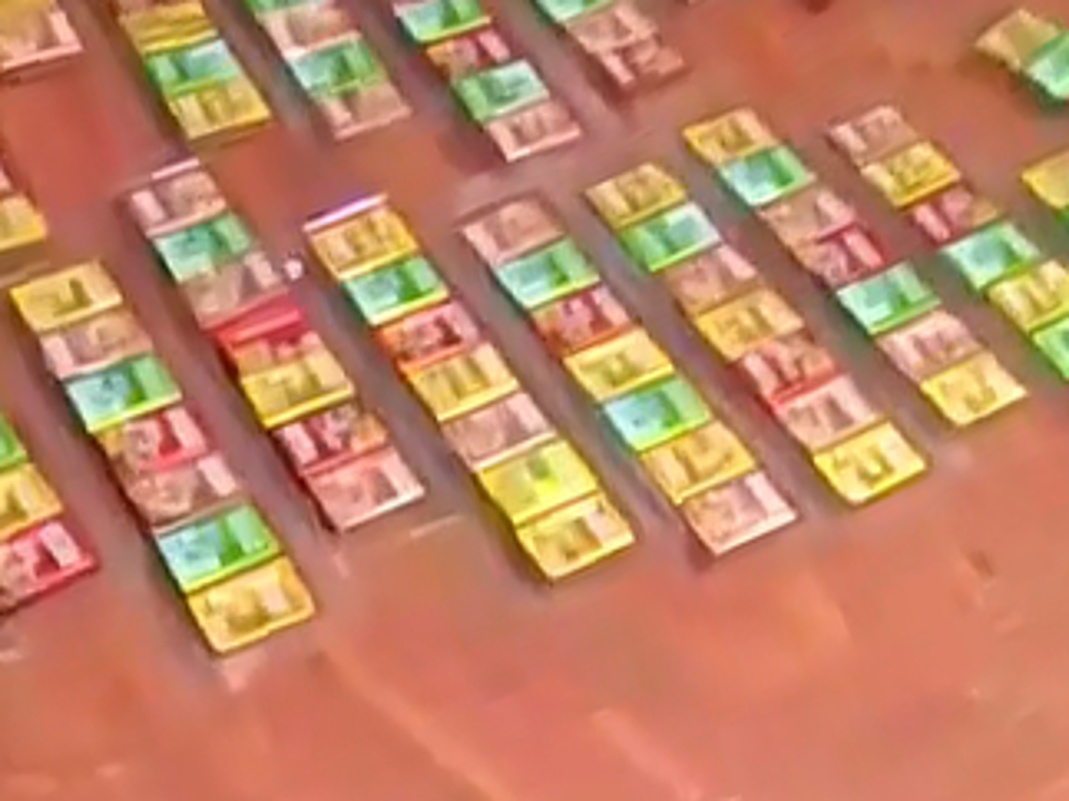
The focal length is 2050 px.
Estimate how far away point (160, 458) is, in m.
0.487
